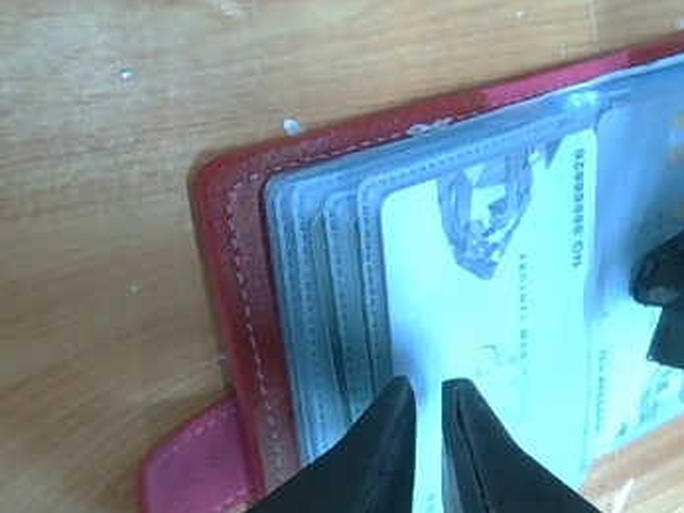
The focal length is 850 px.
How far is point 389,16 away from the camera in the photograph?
0.145 meters

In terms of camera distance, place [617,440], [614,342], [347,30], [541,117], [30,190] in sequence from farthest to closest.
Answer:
1. [617,440]
2. [614,342]
3. [541,117]
4. [347,30]
5. [30,190]

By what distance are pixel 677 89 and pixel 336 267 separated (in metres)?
0.094

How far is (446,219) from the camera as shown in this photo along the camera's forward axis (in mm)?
150

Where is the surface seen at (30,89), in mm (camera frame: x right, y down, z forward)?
(-40, -22, 116)

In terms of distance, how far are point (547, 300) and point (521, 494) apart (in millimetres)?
86

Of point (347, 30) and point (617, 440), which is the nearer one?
point (347, 30)

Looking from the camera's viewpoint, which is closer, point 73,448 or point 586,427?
point 73,448

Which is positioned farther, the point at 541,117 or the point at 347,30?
the point at 541,117

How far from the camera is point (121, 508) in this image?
0.465ft

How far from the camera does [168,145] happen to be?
0.129 m

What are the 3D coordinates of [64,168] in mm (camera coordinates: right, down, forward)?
(-38, -12, 121)

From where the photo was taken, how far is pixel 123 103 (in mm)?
124

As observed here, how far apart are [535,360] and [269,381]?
0.059 metres

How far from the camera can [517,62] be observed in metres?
0.164

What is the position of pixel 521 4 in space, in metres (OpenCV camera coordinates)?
(0.034, -0.048, 0.161)

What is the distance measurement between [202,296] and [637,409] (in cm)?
12.9

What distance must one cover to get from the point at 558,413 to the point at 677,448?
84 millimetres

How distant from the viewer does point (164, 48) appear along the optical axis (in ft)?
0.409

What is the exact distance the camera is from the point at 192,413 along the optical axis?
5.69 inches

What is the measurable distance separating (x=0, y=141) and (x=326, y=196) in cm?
4.9

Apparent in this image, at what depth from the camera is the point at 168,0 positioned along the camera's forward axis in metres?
0.123

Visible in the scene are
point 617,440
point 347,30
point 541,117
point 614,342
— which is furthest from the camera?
point 617,440
